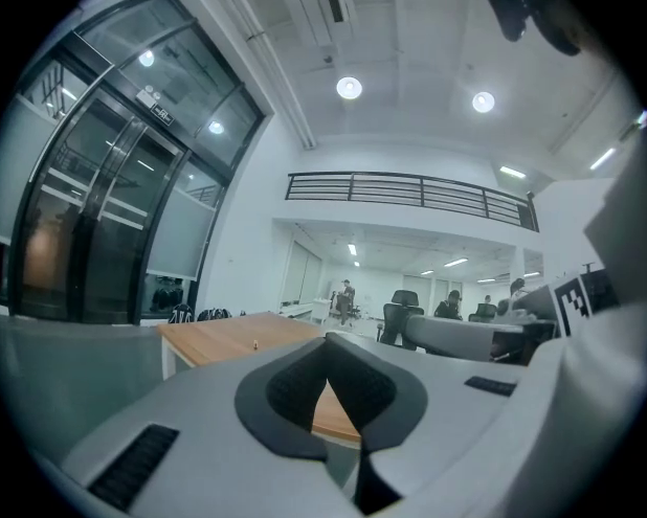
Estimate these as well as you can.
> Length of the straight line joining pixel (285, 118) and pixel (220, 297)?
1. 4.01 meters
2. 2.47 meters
1.
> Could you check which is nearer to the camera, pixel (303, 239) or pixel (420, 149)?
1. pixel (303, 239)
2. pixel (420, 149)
2.
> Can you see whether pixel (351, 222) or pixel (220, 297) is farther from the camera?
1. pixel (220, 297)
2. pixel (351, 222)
2.
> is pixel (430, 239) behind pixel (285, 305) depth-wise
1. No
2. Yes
1.
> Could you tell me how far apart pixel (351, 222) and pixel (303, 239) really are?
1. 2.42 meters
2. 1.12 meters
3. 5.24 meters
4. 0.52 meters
1.
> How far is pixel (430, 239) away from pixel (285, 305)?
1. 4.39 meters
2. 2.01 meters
1.
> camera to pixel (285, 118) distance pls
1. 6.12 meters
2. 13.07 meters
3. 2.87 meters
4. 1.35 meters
3.
